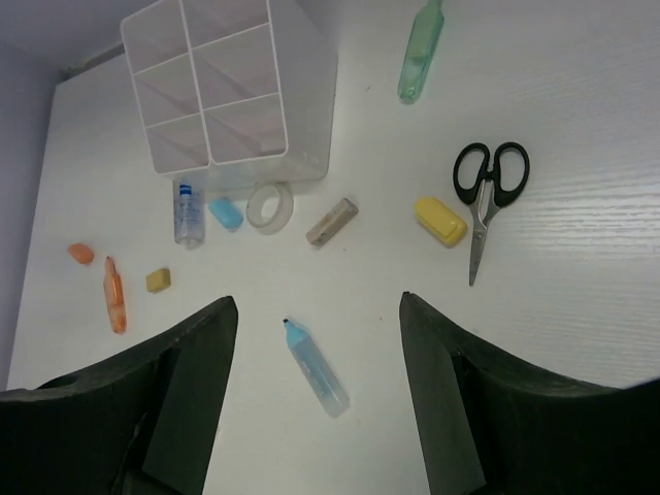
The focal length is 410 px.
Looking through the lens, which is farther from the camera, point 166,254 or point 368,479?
point 166,254

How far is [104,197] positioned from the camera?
0.640 m

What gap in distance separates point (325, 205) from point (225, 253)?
0.142 meters

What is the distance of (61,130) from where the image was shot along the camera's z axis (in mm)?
760

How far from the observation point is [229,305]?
0.453 feet

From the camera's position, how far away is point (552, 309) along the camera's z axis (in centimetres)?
29.1

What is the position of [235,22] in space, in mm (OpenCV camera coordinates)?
(-95, -225, 398)

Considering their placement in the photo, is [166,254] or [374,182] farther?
[166,254]

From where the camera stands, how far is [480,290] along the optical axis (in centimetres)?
32.0

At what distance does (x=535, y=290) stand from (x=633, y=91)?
0.156 meters

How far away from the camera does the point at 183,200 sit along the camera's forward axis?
0.486 metres

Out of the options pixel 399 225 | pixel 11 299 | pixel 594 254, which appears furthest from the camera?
pixel 11 299

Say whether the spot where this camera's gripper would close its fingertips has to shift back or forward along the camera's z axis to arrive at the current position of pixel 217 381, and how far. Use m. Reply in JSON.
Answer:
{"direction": "back", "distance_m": 0.027}

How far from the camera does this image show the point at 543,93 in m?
0.317

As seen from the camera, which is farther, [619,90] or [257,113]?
[257,113]

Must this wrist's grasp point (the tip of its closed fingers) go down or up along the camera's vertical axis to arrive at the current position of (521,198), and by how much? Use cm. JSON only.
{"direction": "up", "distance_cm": 5.9}

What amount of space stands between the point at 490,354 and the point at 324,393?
0.309m

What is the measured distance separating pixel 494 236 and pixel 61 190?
0.738m

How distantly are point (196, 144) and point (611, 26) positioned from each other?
408 millimetres

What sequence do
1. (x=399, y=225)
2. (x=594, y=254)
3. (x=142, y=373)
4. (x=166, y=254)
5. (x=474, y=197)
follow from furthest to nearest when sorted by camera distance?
(x=166, y=254) > (x=399, y=225) > (x=474, y=197) > (x=594, y=254) > (x=142, y=373)

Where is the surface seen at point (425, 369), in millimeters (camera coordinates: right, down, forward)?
(25, 32, 110)

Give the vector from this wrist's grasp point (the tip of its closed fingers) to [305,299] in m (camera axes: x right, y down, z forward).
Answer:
(-0.021, 0.030, 0.256)

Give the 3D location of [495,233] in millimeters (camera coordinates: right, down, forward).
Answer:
(129, -13, 320)

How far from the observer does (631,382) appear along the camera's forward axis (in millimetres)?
261

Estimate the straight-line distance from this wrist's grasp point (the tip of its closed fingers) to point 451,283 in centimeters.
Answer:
21.0

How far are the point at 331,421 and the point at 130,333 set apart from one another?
328 mm

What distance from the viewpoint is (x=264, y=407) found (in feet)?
1.348
